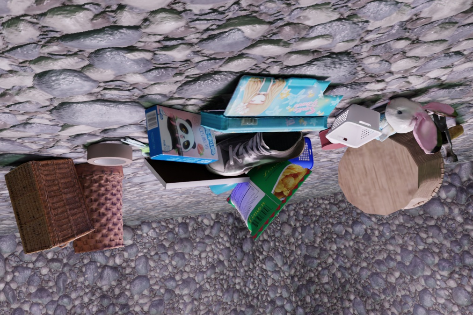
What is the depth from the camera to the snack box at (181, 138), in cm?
76.9
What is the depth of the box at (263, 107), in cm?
75.4
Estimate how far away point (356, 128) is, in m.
0.908
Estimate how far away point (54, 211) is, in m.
0.893
